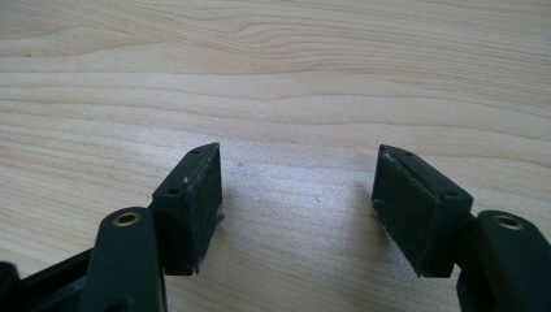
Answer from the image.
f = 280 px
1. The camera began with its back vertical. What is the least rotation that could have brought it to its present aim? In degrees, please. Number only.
60
